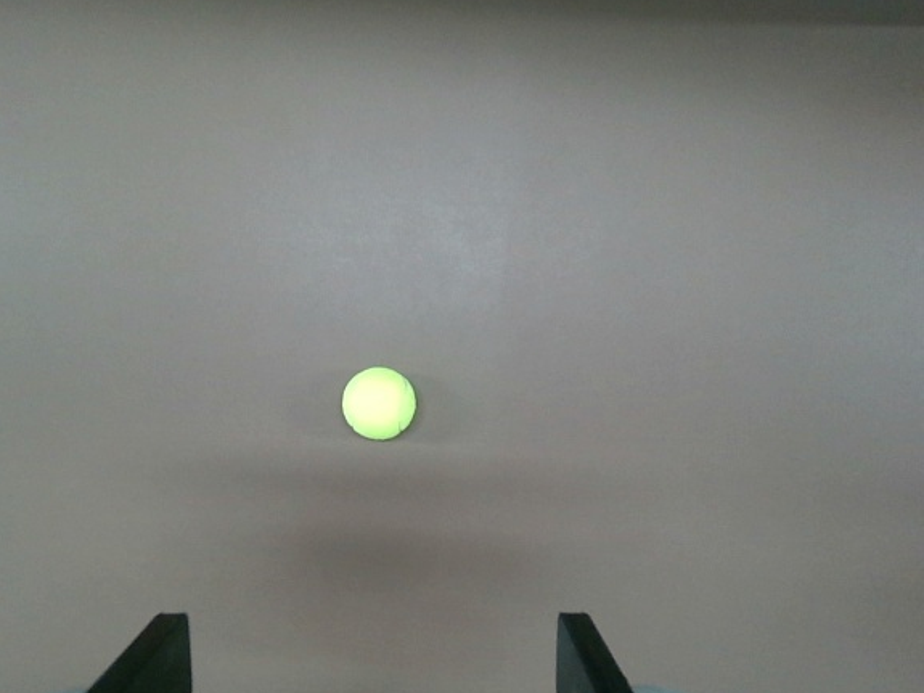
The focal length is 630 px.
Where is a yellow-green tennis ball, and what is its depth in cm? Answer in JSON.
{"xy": [380, 401], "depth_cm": 54.9}
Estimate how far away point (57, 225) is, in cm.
58.8
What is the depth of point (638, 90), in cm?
56.9
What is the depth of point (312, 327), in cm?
59.4
